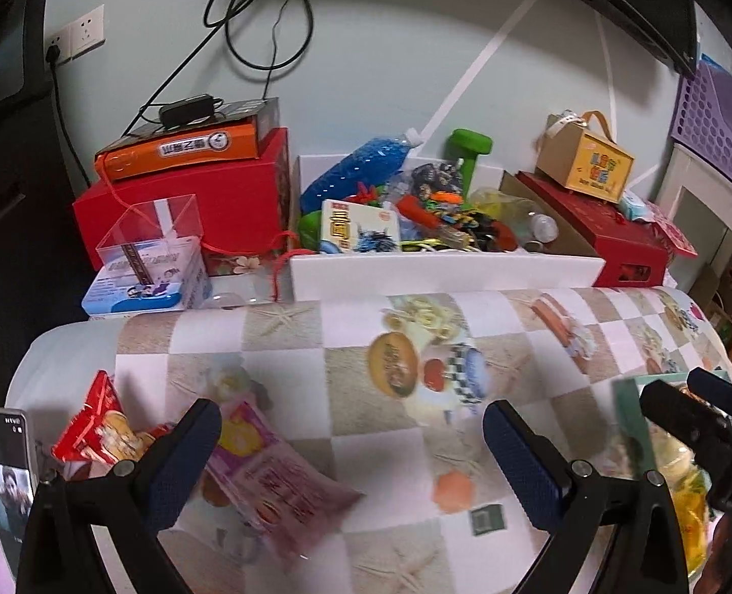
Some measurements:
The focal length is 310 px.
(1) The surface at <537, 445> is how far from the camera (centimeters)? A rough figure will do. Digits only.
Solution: 7
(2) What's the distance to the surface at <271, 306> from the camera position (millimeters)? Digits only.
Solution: 253
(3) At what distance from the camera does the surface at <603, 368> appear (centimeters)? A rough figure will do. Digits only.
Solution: 25
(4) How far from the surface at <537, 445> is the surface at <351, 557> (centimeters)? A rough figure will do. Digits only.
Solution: 14
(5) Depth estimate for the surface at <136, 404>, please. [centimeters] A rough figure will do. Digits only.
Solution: 18
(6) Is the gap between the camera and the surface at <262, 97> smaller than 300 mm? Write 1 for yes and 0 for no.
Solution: 0
